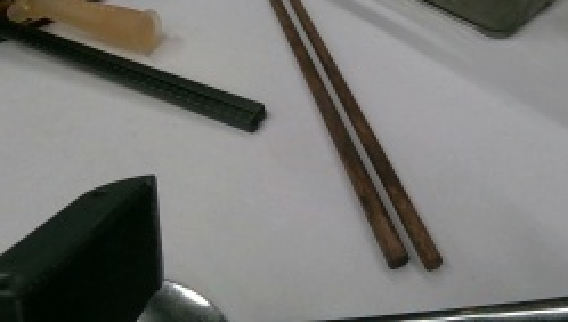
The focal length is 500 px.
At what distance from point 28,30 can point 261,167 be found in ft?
0.50

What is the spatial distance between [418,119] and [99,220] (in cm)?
14.7

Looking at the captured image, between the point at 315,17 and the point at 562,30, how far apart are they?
0.386 feet

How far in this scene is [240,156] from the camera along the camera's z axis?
0.20 metres

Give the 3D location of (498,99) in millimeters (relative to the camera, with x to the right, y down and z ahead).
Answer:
(87, -25, 193)

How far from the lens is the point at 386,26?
0.24 m

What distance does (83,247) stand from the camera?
66mm

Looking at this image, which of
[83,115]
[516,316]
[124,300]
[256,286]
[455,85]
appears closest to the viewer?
[124,300]

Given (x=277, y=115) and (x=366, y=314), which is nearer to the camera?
(x=366, y=314)

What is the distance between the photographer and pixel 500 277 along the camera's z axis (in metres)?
0.14

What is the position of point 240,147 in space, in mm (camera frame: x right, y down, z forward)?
(-16, -5, 199)

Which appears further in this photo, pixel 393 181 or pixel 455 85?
pixel 455 85

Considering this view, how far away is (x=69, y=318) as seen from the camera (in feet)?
0.21

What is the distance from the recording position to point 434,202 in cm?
16.6

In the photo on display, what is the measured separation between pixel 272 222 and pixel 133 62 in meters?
0.11

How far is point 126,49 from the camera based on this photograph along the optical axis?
257 mm

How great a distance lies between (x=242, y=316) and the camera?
152 mm

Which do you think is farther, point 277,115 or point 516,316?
point 277,115

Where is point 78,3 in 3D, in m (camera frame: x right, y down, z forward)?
(-0.101, -0.078, 0.257)

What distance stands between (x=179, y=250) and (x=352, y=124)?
8.1 cm

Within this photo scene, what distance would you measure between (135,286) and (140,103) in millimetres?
161

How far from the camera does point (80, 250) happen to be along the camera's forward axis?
6.5 centimetres

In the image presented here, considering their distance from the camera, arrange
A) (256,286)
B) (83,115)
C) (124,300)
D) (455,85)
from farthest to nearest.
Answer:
(83,115) → (455,85) → (256,286) → (124,300)
